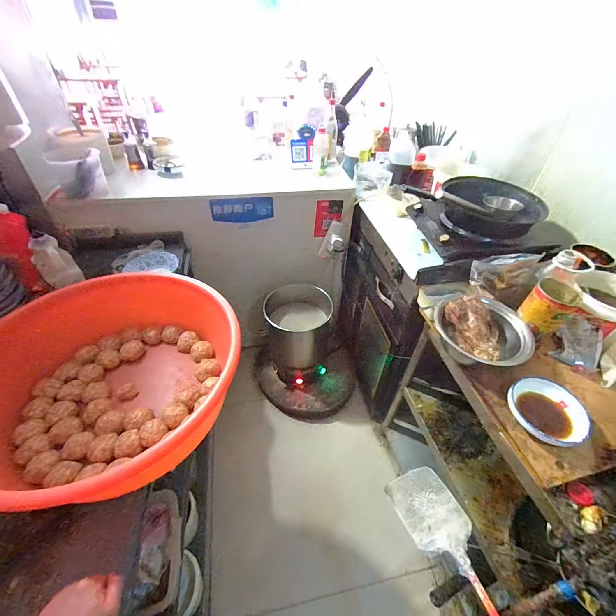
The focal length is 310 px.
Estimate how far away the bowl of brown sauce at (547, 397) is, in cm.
72.2
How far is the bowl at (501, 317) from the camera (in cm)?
84.8
